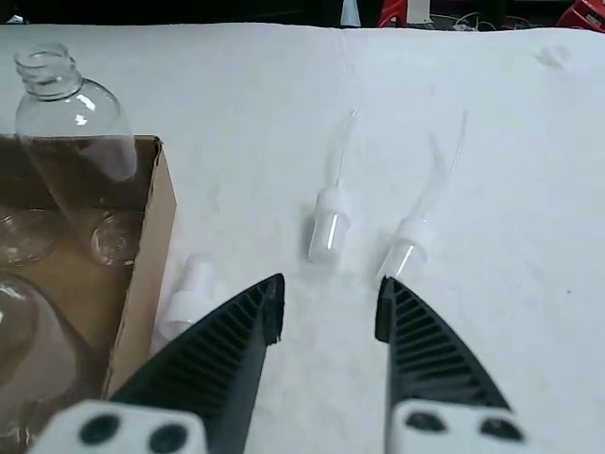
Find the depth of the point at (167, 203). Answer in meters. approx. 0.236 meters
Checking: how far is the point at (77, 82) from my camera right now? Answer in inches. approx. 6.4 inches
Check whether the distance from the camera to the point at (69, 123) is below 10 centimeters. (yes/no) no
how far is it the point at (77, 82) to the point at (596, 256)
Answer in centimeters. approx. 28.0 centimeters
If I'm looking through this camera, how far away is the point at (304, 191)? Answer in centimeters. approx. 27.7 centimeters
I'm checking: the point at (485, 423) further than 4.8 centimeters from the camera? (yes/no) yes
